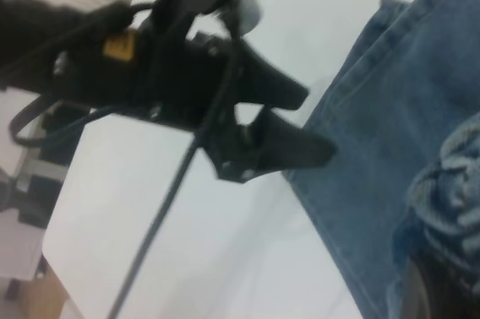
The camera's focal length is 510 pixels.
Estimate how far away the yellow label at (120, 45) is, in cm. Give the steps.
True span: about 1.7 cm
Opposite edges: (104, 45), (134, 45)
Span in pixels = 134 - 104 = 30 px
Depth = focal length * true span / span in pixels = 510 * 1.7 / 30 = 28.9 cm
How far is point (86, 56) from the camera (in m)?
0.29
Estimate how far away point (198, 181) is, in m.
0.60
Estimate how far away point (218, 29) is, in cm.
68.7
